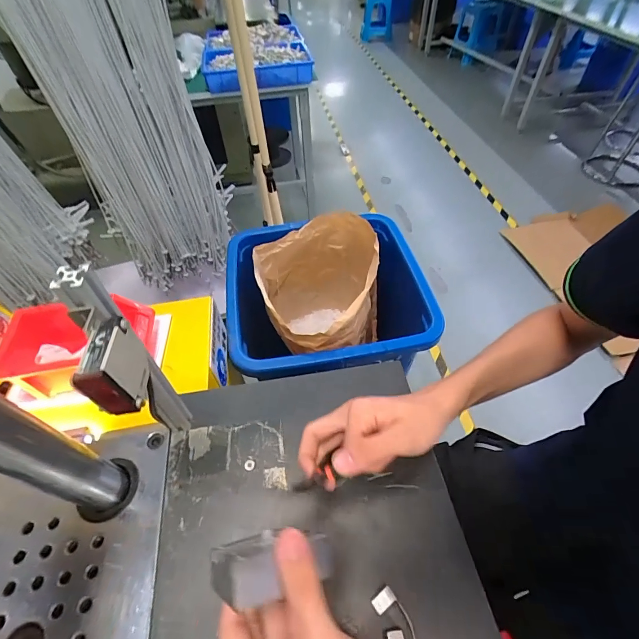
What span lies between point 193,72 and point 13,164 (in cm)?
82.3

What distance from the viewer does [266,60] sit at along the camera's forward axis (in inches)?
58.85

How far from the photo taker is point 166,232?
1.227m

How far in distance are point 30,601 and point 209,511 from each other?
0.552 feet

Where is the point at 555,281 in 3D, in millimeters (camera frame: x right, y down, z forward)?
(1609, -256, 2381)

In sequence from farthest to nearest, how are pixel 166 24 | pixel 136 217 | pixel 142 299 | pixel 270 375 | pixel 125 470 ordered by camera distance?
pixel 142 299 → pixel 136 217 → pixel 166 24 → pixel 270 375 → pixel 125 470

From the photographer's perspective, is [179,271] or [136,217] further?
[179,271]

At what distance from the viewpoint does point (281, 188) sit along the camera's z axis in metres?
2.382

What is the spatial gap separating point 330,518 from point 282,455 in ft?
0.275

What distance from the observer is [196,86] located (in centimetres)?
151.7

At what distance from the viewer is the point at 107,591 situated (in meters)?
0.325

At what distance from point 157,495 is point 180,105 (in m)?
0.951

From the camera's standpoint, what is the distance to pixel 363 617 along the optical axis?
30.9 centimetres

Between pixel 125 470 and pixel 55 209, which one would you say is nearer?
pixel 125 470

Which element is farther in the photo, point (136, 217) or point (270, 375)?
point (136, 217)

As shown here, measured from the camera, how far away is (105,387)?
0.220m

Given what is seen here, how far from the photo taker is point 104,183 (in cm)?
102.6

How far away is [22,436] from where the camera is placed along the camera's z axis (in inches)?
10.27

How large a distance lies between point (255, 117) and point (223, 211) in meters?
0.504

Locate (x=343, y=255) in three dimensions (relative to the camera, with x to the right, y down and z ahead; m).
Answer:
(0.073, -0.193, 1.046)

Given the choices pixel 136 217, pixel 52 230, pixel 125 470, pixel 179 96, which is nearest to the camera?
pixel 125 470

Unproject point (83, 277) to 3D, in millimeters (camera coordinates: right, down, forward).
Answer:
(-157, -28, 232)

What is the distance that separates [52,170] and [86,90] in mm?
1594
